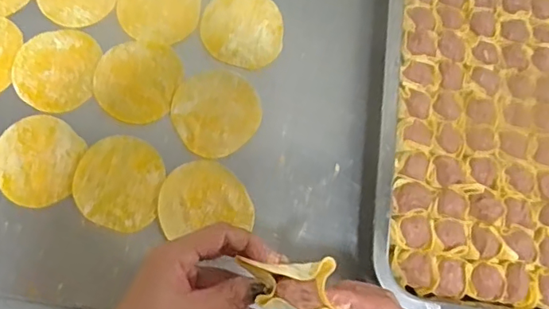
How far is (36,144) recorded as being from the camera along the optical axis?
0.463m

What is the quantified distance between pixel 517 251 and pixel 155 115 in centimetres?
32.6

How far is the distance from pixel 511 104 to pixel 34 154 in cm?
43.1

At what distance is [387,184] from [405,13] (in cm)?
16.8

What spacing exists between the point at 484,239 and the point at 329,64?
0.203 meters

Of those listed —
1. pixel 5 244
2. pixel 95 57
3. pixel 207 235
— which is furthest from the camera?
pixel 95 57

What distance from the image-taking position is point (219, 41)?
1.677 feet

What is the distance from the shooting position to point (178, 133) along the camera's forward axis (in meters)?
0.483

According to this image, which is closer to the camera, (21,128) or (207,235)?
(207,235)

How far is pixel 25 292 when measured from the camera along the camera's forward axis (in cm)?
43.4

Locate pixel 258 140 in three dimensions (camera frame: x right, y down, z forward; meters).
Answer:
(-0.016, -0.013, 0.496)

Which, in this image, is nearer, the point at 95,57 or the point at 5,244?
the point at 5,244

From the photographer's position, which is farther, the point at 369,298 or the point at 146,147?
the point at 146,147

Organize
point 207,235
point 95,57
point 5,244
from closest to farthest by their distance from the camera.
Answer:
point 207,235 → point 5,244 → point 95,57

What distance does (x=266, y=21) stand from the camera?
52.3 cm

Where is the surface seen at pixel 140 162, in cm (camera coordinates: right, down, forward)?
(-12.1, 0.7, 47.2)

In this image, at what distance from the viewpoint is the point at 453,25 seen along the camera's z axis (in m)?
0.519

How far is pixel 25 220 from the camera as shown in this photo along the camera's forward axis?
448 millimetres

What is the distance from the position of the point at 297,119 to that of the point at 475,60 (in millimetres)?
171

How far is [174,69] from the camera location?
49.8cm

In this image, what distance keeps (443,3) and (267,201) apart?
0.251m

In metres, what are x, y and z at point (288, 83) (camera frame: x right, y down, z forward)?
(0.012, -0.068, 0.513)

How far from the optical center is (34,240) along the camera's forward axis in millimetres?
444
